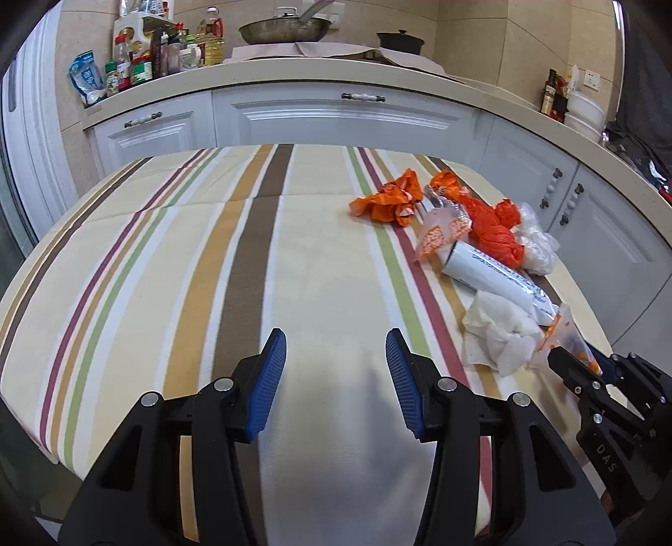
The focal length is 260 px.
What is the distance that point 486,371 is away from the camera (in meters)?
0.144

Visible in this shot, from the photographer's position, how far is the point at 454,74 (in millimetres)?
812

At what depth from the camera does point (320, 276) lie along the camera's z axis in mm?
197

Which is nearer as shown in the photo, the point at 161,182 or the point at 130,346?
the point at 130,346

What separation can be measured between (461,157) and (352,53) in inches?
19.75

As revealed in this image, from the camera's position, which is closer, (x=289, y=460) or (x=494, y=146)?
(x=289, y=460)

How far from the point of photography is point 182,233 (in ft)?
0.737

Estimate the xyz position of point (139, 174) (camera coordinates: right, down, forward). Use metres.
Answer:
(-0.361, -0.178, 0.347)

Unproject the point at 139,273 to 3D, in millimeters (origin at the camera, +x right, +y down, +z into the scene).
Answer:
(-176, 2, 183)

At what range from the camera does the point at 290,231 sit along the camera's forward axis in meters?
0.236

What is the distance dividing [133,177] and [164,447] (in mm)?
485

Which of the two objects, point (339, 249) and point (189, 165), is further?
point (189, 165)

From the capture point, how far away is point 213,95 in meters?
0.481

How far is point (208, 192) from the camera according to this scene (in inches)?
11.33

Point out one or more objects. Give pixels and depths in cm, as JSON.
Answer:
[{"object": "striped table", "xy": [210, 261], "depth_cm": 20.1}]

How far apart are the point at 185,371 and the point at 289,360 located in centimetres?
6.6

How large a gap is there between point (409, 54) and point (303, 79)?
45.1 cm

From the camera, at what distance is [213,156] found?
1.280 ft
